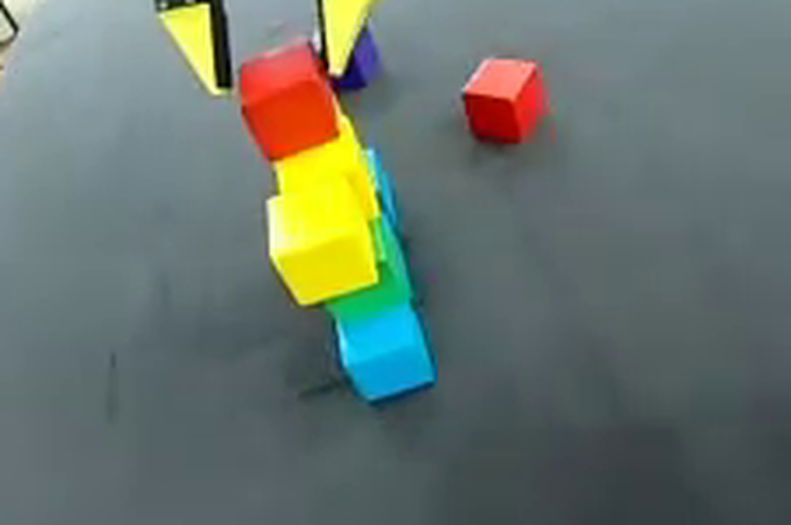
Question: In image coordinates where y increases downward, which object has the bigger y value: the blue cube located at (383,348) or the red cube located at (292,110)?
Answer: the blue cube

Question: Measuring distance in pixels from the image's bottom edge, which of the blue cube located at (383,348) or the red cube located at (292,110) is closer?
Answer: the blue cube

